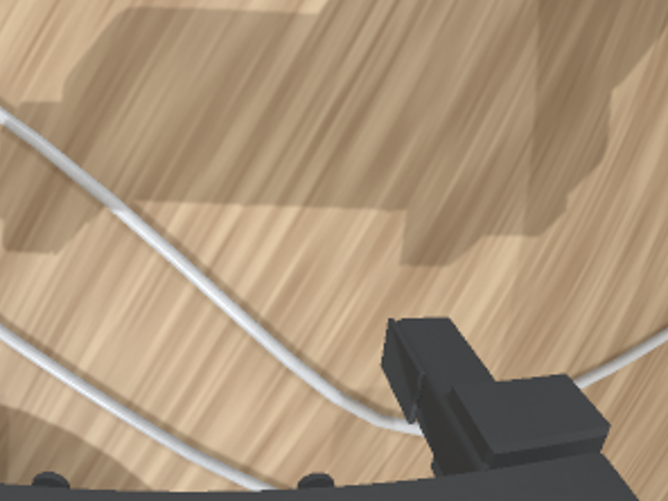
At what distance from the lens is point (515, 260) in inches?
6.69

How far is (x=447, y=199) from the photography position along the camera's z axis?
6.42 inches

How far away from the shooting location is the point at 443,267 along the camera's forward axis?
16.6cm

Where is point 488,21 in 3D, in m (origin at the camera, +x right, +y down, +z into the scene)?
(0.043, -0.059, 0.158)

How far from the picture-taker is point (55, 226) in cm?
14.5

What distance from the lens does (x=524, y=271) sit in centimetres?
17.1

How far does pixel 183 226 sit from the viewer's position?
15.1 cm

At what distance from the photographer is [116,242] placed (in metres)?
0.149

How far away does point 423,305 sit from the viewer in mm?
167

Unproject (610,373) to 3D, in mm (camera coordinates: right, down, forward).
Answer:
(85, 37, 179)

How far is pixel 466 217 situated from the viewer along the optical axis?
16.5cm

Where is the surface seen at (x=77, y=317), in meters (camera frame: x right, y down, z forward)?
(-0.064, 0.018, 0.150)
